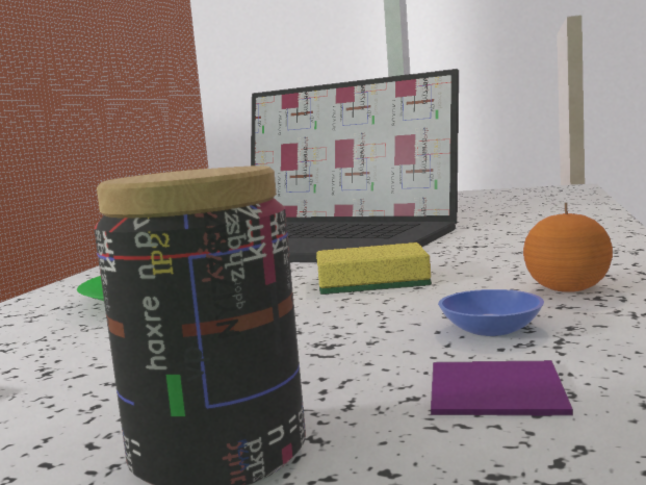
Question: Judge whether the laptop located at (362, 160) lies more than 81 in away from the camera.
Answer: No.

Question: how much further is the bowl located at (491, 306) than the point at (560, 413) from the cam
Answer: Approximately 7.0 in.

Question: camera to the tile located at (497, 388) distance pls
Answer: Approximately 15.3 in.

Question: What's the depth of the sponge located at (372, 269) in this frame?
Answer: Approximately 25.6 in.

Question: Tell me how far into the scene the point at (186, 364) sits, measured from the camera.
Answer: Approximately 11.4 in.

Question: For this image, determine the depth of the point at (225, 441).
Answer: Approximately 11.7 in.

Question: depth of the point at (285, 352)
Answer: Approximately 12.4 in.

